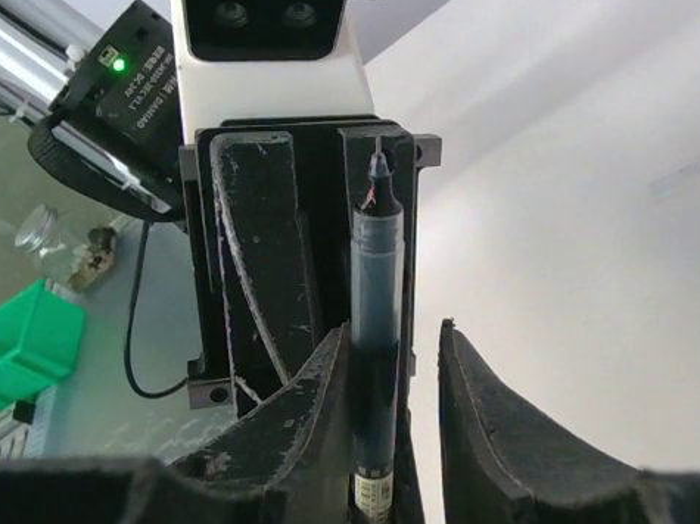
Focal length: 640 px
1. is point (168, 423) closer than 470 millimetres to the camera
Reply YES or NO.
NO
2. Which is farther out, point (78, 376) or point (130, 33)? Tell me briefly.
Point (78, 376) lies farther out.
3. Does the camera see point (410, 65) from a shorter distance than point (263, 152)? Reply YES or NO.
NO
